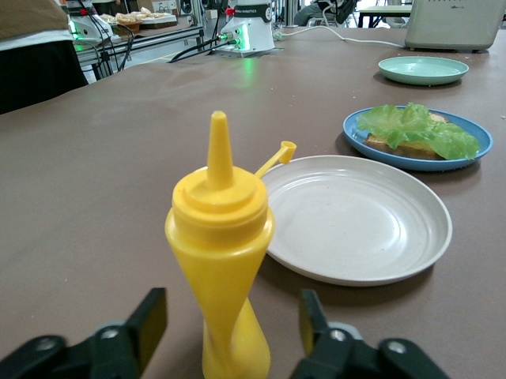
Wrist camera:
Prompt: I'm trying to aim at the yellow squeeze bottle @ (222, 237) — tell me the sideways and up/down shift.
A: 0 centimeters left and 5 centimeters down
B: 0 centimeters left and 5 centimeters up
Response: B

